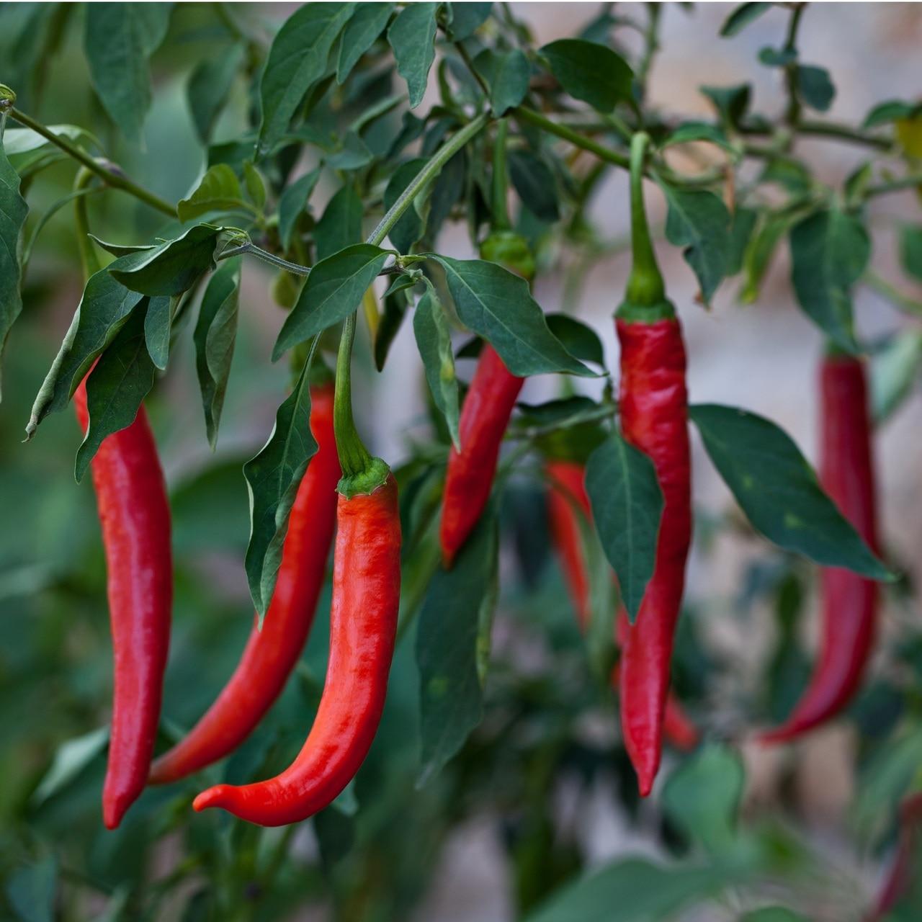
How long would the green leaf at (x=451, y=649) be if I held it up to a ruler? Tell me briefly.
It's 6.4 cm long.
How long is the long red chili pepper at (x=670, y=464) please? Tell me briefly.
Somewhere around 14.3 cm.
